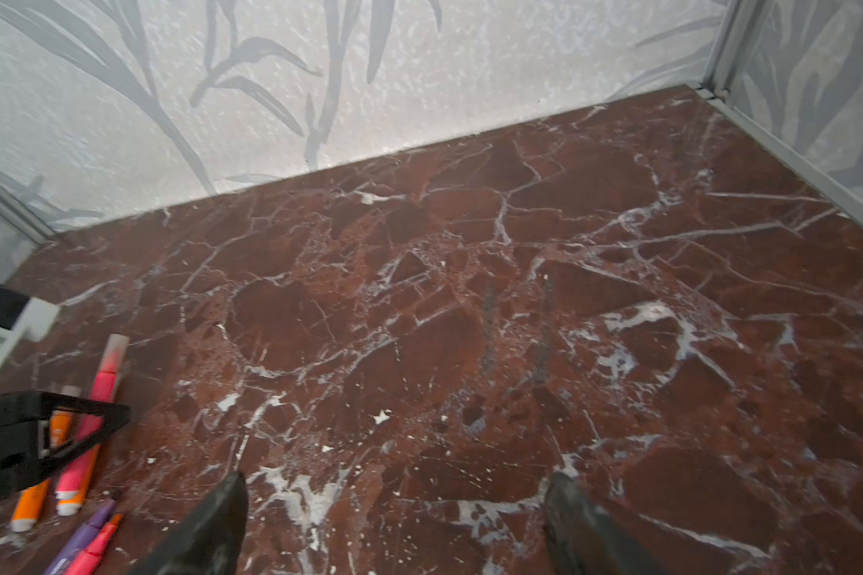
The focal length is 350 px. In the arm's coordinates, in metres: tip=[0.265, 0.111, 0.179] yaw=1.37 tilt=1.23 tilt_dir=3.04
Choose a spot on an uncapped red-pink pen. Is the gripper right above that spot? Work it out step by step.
Uncapped red-pink pen: at (91, 547)
Where the gripper would land: (464, 569)
Error right in the image ≈ -0.284 m
Error up in the image ≈ 0.023 m
Image right, in the arm's axes = (cos(yaw), sin(yaw)) = (cos(1.37), sin(1.37)) = (0.199, 0.980)
Image up, in the arm's axes = (-sin(yaw), cos(yaw)) = (-0.980, 0.199)
Move = error right × image right + error up × image up = -0.284 × (0.199, 0.980) + 0.023 × (-0.980, 0.199) = (-0.079, -0.274) m
Goal = tip + move = (0.265, 0.111) + (-0.079, -0.274) = (0.186, -0.163) m
Distance to move = √((-0.079)² + (-0.274)²) = 0.285 m
Lined up (within 0.02 m)? 0.285 ≥ 0.02, so no
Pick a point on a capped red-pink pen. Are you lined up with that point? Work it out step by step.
Capped red-pink pen: at (97, 404)
Where the gripper would land: (464, 569)
Error right in the image ≈ -0.303 m
Error up in the image ≈ 0.118 m
Image right, in the arm's axes = (cos(yaw), sin(yaw)) = (cos(1.37), sin(1.37)) = (0.199, 0.980)
Image up, in the arm's axes = (-sin(yaw), cos(yaw)) = (-0.980, 0.199)
Move = error right × image right + error up × image up = -0.303 × (0.199, 0.980) + 0.118 × (-0.980, 0.199) = (-0.176, -0.273) m
Goal = tip + move = (0.265, 0.111) + (-0.176, -0.273) = (0.089, -0.162) m
Distance to move = √((-0.176)² + (-0.273)²) = 0.325 m
Lined up (within 0.02 m)? 0.325 ≥ 0.02, so no
